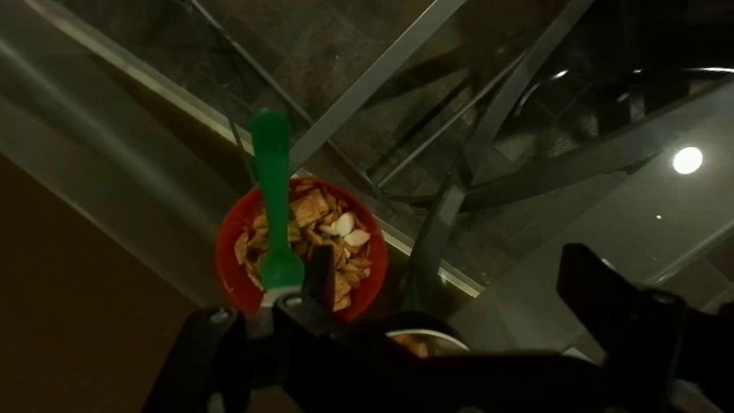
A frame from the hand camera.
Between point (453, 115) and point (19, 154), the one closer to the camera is point (19, 154).
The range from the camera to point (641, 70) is 102.7 cm.
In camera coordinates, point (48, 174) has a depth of 32.8 cm.
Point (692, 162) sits 32.9 cm from the camera.
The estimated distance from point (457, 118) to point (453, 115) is 1.5 cm.
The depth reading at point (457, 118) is 104.4 cm.
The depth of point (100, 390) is 33.2 cm.
